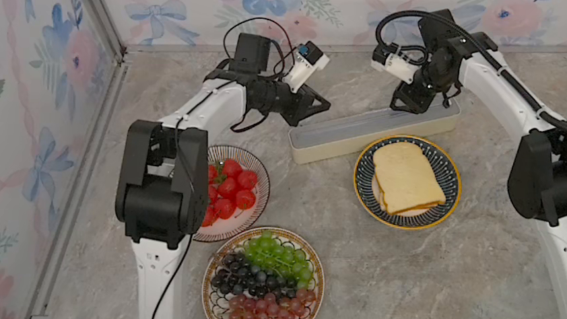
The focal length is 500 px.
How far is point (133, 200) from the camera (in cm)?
58.4
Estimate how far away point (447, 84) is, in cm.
90.3
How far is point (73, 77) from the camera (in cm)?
108.8
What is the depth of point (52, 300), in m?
0.869
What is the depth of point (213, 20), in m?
1.206
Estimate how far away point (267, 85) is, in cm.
88.9
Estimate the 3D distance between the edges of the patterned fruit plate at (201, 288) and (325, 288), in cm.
20.9
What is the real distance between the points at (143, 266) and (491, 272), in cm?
59.6
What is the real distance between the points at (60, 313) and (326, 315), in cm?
45.0
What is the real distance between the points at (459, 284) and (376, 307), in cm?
15.2
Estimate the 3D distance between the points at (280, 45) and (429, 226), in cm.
42.5
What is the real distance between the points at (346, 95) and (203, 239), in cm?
44.7
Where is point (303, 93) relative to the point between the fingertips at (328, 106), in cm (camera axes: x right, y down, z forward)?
-4.4, -2.4, -10.1
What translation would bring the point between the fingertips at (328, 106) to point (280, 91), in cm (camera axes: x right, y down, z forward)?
-8.5, -2.8, -9.5
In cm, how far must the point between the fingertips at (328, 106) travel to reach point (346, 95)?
16.3
